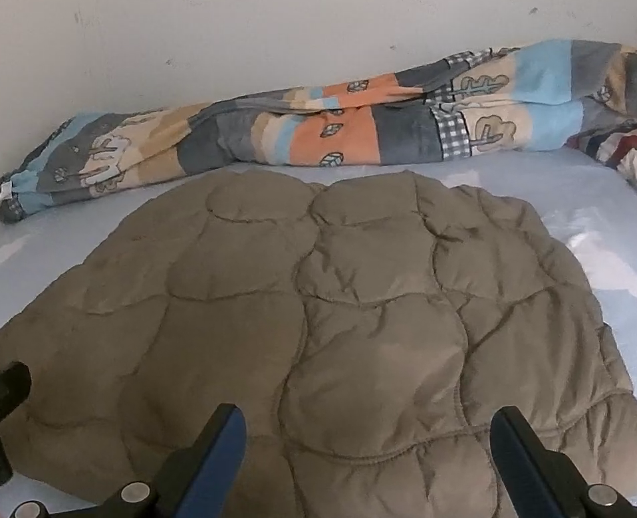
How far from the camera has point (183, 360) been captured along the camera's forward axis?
9.00 inches

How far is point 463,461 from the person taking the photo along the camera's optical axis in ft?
0.572

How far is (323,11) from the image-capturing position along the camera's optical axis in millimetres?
1058

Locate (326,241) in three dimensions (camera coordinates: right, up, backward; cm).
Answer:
(0.6, 1.3, -30.7)

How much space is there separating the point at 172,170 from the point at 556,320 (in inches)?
32.43

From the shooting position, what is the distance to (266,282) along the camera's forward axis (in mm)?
272

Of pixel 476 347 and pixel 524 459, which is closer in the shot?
pixel 524 459

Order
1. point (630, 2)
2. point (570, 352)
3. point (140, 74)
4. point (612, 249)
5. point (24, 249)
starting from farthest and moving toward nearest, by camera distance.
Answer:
point (140, 74)
point (630, 2)
point (24, 249)
point (612, 249)
point (570, 352)

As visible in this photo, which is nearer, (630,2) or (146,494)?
(146,494)

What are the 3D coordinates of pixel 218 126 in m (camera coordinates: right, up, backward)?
(-0.217, 0.284, -0.831)

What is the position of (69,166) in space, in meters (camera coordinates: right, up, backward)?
(-0.629, 0.245, -0.878)

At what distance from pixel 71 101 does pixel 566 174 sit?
1501 millimetres

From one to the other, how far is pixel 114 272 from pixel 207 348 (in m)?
0.145

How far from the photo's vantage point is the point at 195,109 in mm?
1005

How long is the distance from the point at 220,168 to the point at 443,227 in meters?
0.685

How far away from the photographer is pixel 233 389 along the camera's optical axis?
0.213 m

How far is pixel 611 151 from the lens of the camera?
66.8cm

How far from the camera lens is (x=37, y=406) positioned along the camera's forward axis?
8.78 inches

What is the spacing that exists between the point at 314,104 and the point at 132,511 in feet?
2.789

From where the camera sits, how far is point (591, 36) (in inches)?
36.44

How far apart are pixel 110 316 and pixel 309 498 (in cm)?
19.2

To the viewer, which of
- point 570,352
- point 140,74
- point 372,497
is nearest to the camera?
point 372,497
